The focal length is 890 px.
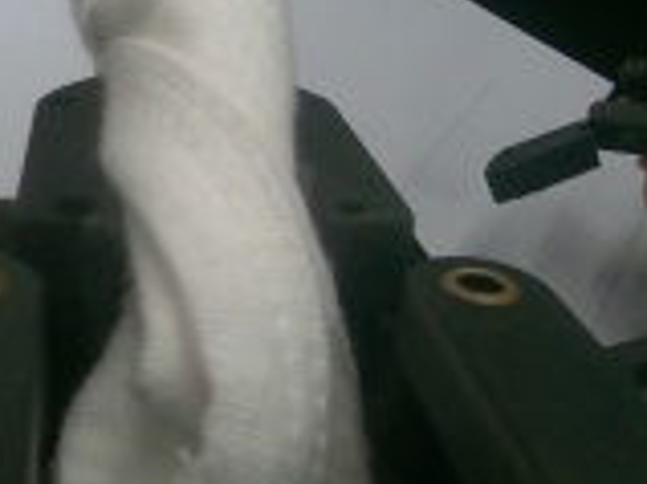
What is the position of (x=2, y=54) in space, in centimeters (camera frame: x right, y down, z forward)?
(-13.3, -7.9, 35.1)

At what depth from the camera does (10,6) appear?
1.226 feet

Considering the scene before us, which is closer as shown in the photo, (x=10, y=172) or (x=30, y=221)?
(x=30, y=221)

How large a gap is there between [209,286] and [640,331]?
0.36 meters

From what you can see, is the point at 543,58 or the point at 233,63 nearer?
the point at 233,63

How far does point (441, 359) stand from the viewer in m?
0.08

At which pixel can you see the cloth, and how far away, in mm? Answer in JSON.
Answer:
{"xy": [209, 303], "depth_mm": 73}

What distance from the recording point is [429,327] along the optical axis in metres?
0.08

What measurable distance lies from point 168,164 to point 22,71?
0.982 feet

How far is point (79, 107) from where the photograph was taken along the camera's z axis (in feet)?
0.36

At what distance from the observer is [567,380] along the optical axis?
74 millimetres

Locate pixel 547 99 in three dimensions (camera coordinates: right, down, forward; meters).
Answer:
(0.110, -0.073, 0.492)

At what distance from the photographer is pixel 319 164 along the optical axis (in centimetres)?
10.4

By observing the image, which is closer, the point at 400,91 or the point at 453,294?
the point at 453,294

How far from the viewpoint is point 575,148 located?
360 millimetres

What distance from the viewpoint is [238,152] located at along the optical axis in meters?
0.08
